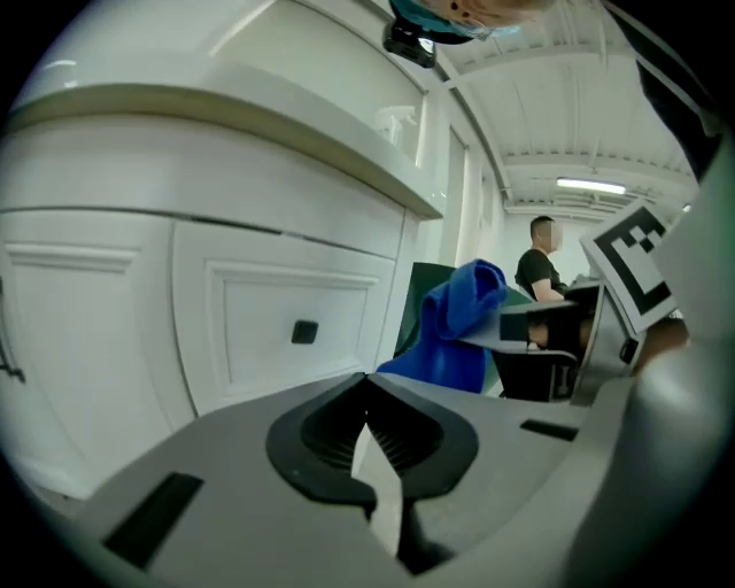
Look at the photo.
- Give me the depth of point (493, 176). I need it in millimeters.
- 2461 mm
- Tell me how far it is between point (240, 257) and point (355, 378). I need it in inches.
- 6.0 in
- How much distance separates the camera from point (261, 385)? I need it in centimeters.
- 18.3 cm
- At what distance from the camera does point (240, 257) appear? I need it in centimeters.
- 14.6 cm
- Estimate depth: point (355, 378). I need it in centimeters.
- 9.7 cm
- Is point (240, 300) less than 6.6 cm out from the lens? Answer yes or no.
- No
